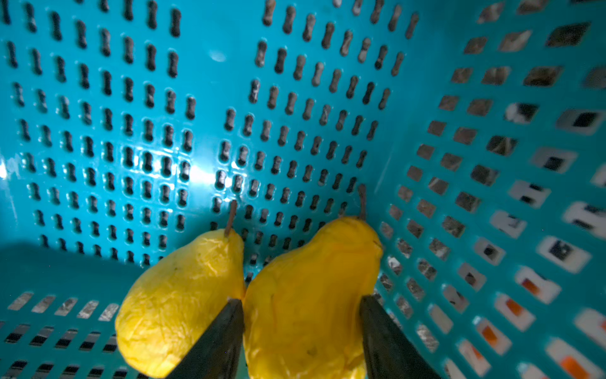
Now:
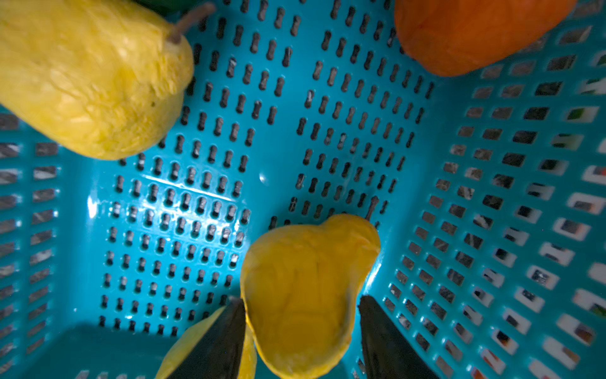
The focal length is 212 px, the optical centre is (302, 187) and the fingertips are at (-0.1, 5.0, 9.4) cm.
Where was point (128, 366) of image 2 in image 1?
[76, 289]
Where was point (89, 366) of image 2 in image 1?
[33, 287]
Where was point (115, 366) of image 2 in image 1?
[62, 289]
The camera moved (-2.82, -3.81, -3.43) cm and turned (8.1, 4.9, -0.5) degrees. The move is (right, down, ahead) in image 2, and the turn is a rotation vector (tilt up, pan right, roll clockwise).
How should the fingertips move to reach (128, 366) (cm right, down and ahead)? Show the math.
Match in image 1: (76, 289)
Lens distortion: small
Without the rotation = (76, 289) rotated by (-8.1, -4.9, 0.5) degrees = (8, 341)
Disparity in x = 8 - 128 = -120 px
Pixels from centre = 8 - 302 = -294 px
Depth = (focal length · move right - pixels from centre · move ahead) / disparity = (212 · (-2.82) - (-294) · (-3.43)) / (-120) = (-597.84 - 1008.42) / (-120) = -1606.26 / (-120) = 13.4 cm
Right of the camera ≈ -11.1 cm
Down from the camera ≈ 10.6 cm
Offset = (right, down, depth) - fingertips = (-11.1, 10.6, 13.4) - (-0.1, 5.0, 9.4) = (-11.0, 5.6, 4.0) cm
Would closing now pinch that exact spot? no
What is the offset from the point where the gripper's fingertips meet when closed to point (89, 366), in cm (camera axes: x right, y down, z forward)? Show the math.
Match in image 1: (33, 287)
Lens distortion: small
Without the rotation = (33, 287) rotated by (-8.1, -4.9, 0.5) degrees = (-51, 341)
Disparity in x = -51 - 89 = -140 px
Pixels from centre = -51 - 302 = -353 px
Depth = (focal length · move right - pixels from centre · move ahead) / disparity = (212 · (-2.82) - (-353) · (-3.43)) / (-140) = (-597.84 - 1210.79) / (-140) = -1808.63 / (-140) = 12.9 cm
Right of the camera ≈ -13.1 cm
Down from the camera ≈ 10.2 cm
Offset = (right, down, depth) - fingertips = (-13.1, 10.2, 12.9) - (-0.1, 5.0, 9.4) = (-13.0, 5.2, 3.5) cm
Would closing now pinch that exact spot? no
